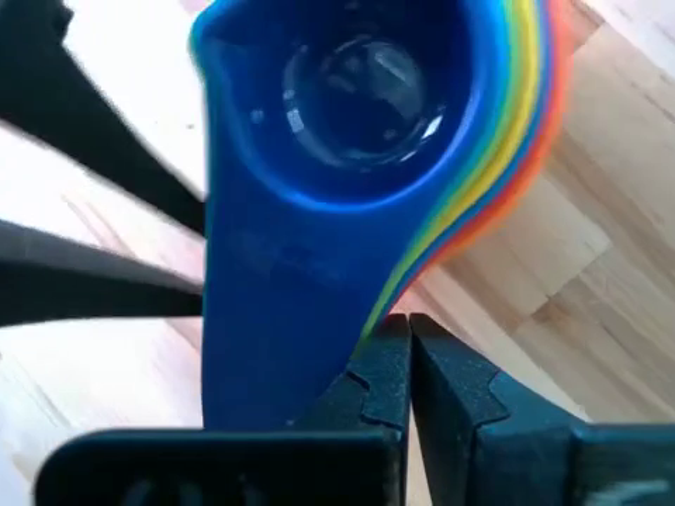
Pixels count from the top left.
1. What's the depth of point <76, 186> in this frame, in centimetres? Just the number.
20.4
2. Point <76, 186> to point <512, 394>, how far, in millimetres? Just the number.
203
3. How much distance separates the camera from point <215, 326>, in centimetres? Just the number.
10.4
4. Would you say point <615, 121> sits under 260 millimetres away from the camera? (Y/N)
Y
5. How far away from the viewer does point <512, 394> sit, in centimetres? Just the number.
6.5
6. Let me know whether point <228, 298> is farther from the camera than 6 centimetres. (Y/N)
Y
